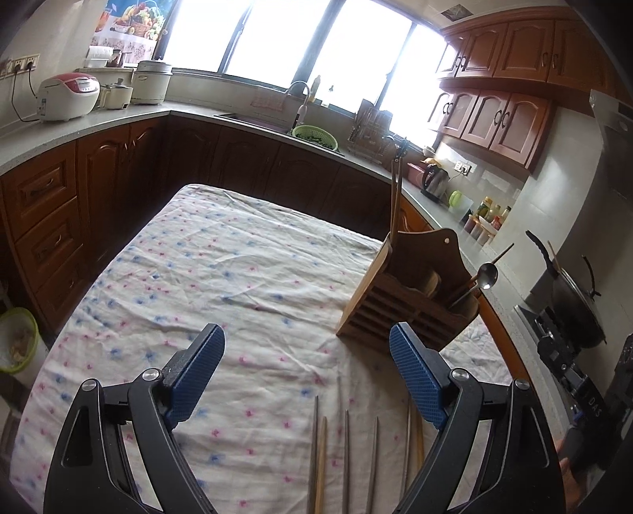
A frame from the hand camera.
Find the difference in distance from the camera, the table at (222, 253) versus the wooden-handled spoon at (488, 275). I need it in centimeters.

10.7 centimeters

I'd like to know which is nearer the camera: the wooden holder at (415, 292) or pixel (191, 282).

The wooden holder at (415, 292)

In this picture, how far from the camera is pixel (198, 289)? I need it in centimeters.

29.0 centimeters

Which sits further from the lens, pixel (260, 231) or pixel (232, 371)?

Pixel (260, 231)

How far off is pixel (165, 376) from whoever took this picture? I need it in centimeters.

7.0 centimeters

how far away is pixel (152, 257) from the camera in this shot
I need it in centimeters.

29.7 centimeters

